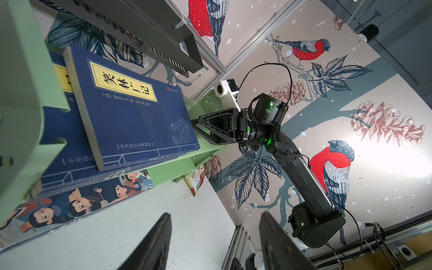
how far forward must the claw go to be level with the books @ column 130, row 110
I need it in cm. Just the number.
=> 13.0
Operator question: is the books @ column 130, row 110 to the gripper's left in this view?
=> Yes.
